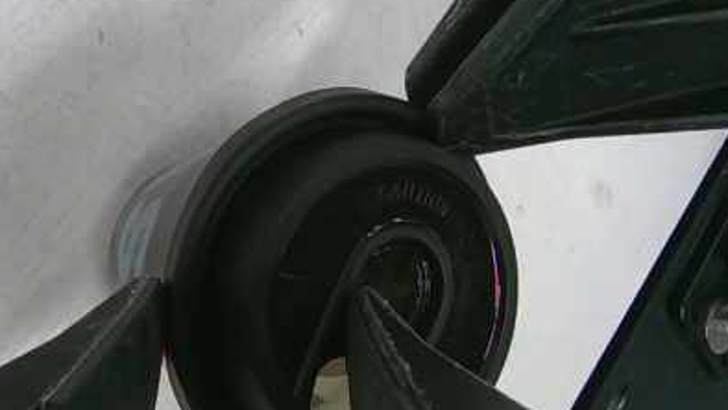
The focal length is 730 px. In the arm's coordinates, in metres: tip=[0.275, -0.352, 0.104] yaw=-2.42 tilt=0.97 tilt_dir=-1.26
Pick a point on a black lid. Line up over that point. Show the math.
Black lid: at (263, 209)
Going straight down, the gripper lands at: (250, 300)
Error right in the image ≈ -0.003 m
Error up in the image ≈ 0.018 m
Image right, in the arm's axes = (cos(yaw), sin(yaw)) = (cos(-2.42), sin(-2.42)) = (-0.751, -0.661)
Image up, in the arm's axes = (-sin(yaw), cos(yaw)) = (0.661, -0.751)
Move = error right × image right + error up × image up = -0.003 × (-0.751, -0.661) + 0.018 × (0.661, -0.751) = (0.014, -0.012) m
New position = tip + move = (0.275, -0.352) + (0.014, -0.012) = (0.289, -0.364) m
Distance to move = √(0.014² + (-0.012)²) = 0.018 m
Lined up before the move (within 0.02 m)? 0.018 < 0.02, so yes
